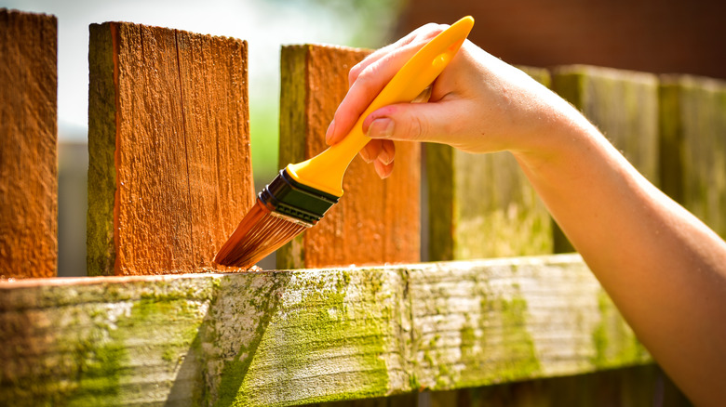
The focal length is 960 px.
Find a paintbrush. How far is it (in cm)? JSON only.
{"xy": [331, 164], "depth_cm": 57.5}
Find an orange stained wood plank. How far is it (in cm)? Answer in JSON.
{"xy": [166, 149], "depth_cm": 58.5}
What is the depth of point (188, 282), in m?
0.549
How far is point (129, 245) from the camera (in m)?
0.571
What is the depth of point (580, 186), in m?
0.653
